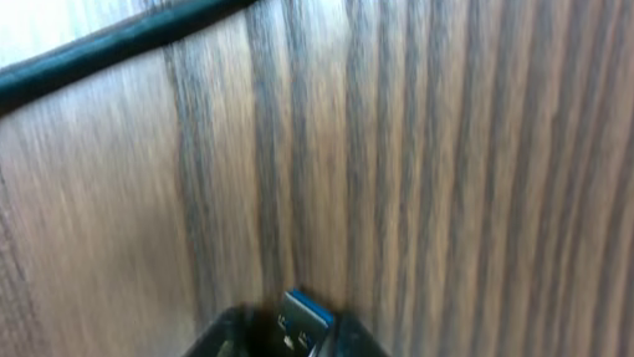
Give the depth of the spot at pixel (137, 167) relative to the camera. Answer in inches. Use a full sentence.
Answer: The spot at pixel (137, 167) lies at roughly 3.4 in from the camera.
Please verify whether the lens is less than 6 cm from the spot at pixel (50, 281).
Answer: nope
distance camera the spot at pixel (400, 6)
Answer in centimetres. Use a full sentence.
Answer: The distance between the lens and the spot at pixel (400, 6) is 8.6 cm.
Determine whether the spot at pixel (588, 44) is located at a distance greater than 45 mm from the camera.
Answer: yep
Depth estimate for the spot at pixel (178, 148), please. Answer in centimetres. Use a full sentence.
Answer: In camera coordinates, the spot at pixel (178, 148) has a depth of 8.8 cm.
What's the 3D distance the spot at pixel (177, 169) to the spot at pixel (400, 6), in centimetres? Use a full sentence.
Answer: The direct distance between the spot at pixel (177, 169) and the spot at pixel (400, 6) works out to 5.9 cm.
